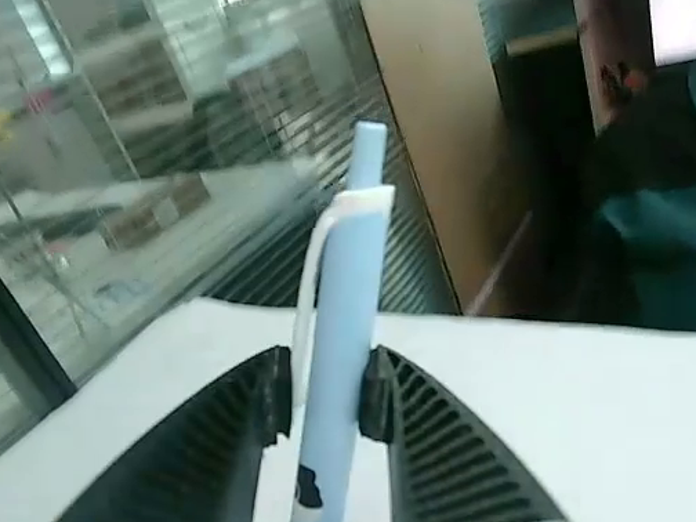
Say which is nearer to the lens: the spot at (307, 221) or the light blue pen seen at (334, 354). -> light blue pen seen at (334, 354)
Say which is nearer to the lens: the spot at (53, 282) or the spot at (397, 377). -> spot at (397, 377)
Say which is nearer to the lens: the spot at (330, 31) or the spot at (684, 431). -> spot at (684, 431)
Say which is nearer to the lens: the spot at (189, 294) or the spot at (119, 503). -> spot at (119, 503)
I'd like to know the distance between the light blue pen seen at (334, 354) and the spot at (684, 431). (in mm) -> 355
